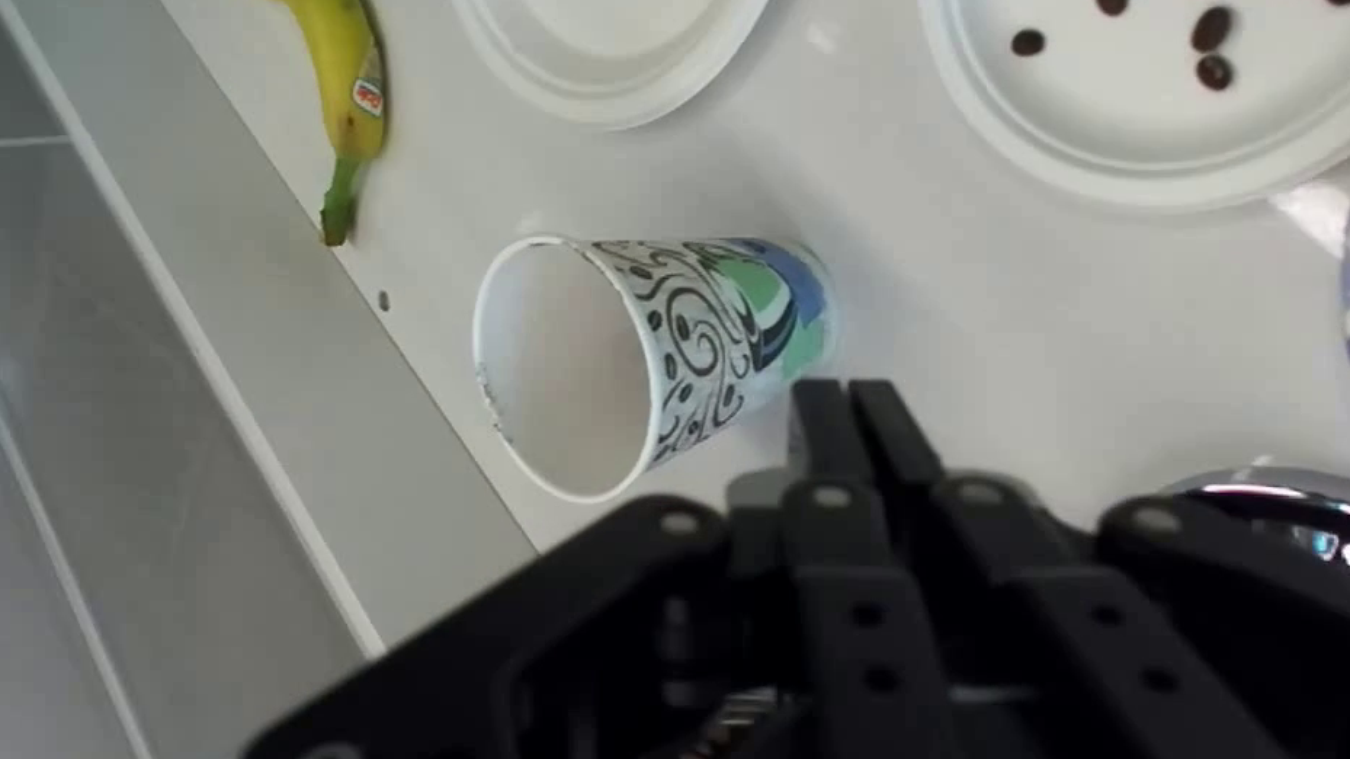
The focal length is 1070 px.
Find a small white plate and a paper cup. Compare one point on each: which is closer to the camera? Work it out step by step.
Small white plate: pixel (1099, 114), depth ≈ 31.5 cm
Paper cup: pixel (602, 349), depth ≈ 37.8 cm
Depths: 31.5 < 37.8
Closer to the camera: small white plate
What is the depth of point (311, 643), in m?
0.477
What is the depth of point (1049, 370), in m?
0.340
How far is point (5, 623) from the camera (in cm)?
43.2
